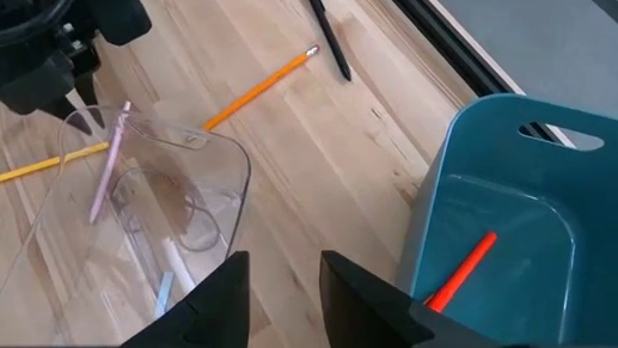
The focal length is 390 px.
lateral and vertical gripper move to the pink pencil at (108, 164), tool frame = left: 172 millimeters, down: 58 millimeters
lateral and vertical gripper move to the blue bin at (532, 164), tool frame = right: 246 millimeters, down: 37 millimeters
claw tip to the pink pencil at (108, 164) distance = 370 millimeters
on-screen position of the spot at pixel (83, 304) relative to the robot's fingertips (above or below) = below
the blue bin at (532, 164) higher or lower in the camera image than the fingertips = higher
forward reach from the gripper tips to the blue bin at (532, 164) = 247 millimeters
